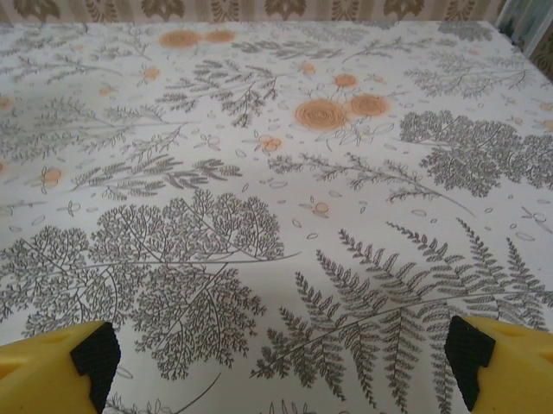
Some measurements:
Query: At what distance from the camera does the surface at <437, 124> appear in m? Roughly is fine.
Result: roughly 0.26m
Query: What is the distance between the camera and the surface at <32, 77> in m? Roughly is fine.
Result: roughly 0.29m
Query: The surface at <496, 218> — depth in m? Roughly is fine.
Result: roughly 0.20m
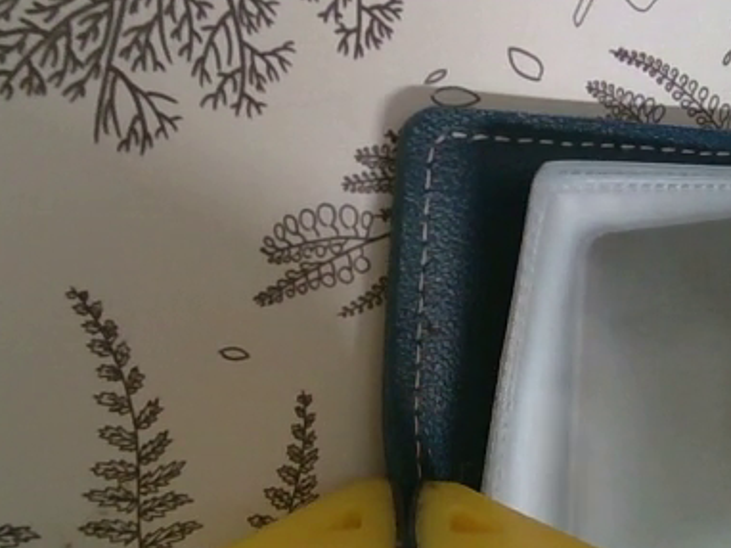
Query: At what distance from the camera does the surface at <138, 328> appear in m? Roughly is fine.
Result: roughly 0.08m
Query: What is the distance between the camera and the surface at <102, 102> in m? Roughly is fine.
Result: roughly 0.08m
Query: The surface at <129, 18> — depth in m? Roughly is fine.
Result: roughly 0.08m
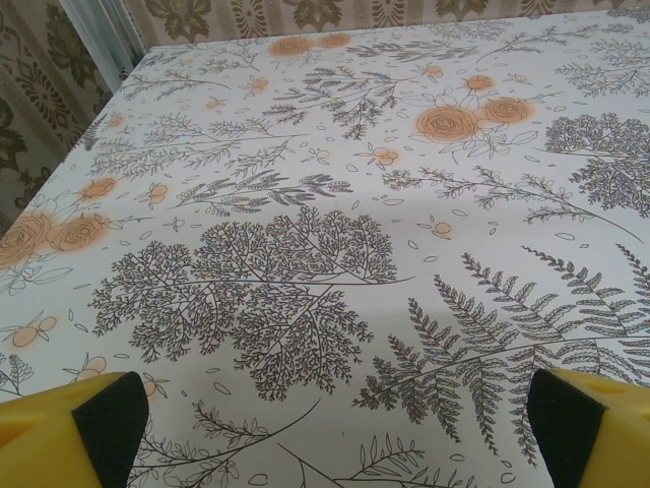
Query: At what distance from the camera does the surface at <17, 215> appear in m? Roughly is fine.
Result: roughly 0.32m
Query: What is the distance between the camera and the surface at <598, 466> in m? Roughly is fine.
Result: roughly 0.07m
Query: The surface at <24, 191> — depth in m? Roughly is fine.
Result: roughly 0.33m
